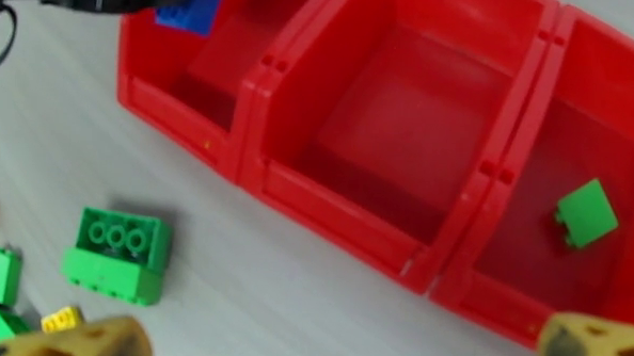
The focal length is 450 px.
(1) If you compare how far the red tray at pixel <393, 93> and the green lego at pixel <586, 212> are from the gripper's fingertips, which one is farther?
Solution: red tray
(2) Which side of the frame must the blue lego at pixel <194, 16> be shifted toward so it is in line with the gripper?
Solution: right
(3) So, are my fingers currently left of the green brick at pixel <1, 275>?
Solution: No.
